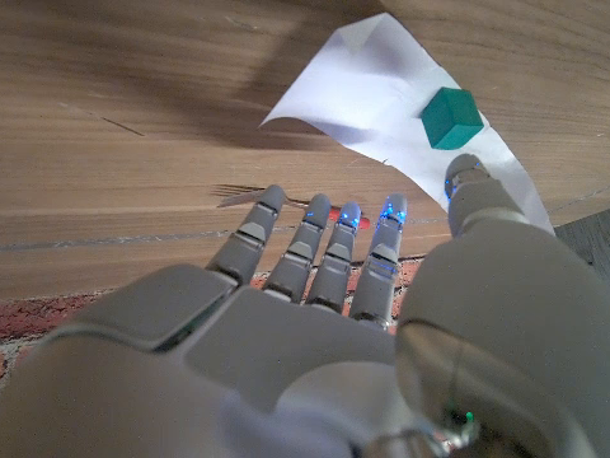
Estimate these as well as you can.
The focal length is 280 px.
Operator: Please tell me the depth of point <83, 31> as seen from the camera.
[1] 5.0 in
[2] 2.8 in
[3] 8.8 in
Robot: 1
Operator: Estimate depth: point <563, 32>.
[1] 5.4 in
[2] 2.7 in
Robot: 1
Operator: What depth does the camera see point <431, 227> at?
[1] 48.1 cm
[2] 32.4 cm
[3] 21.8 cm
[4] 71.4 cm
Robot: 1
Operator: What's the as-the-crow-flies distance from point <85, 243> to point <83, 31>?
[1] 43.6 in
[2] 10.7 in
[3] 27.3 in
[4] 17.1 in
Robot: 2
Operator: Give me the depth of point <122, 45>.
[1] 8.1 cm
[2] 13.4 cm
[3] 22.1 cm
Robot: 2
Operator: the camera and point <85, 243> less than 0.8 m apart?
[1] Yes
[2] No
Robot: 1
